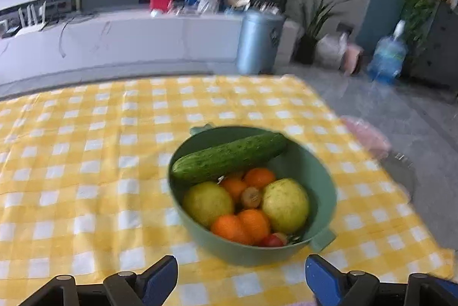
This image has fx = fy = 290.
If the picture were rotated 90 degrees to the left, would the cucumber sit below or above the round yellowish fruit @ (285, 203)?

below

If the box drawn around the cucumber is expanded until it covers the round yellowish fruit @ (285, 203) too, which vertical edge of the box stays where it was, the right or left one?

left

